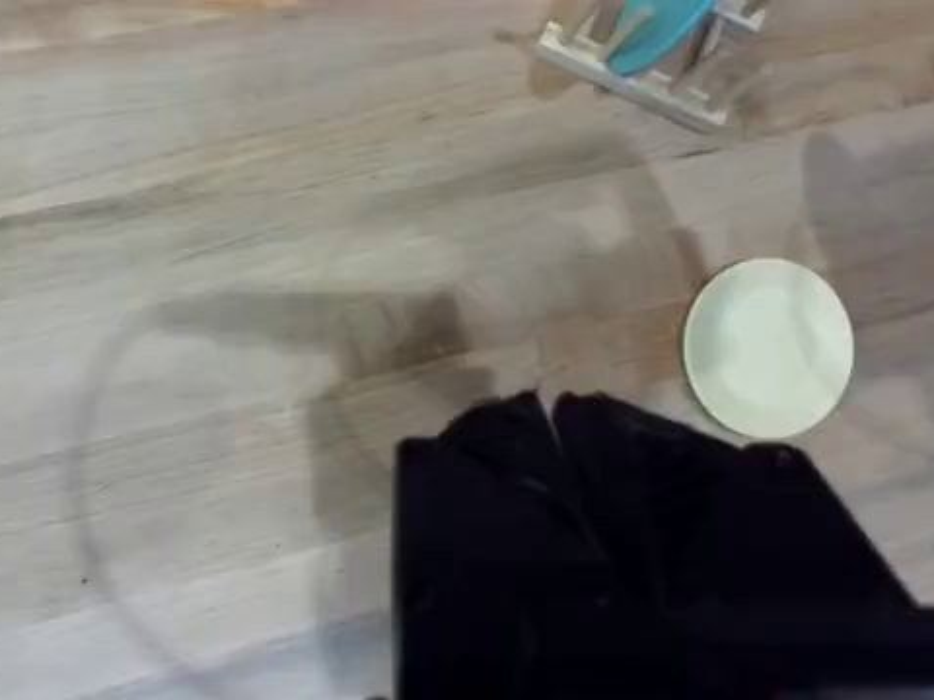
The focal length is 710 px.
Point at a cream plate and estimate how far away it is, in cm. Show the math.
Pixel: (767, 349)
Endpoints: (680, 349), (853, 349)
Size in the image = 853 - 680 = 173 px
Physical size: about 11.6 cm
Distance from the camera = focal length * physical size / size in the image = 710 * 11.6 / 173 = 47.6 cm
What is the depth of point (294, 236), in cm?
42.4
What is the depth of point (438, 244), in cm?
43.4
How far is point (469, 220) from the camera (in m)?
0.436
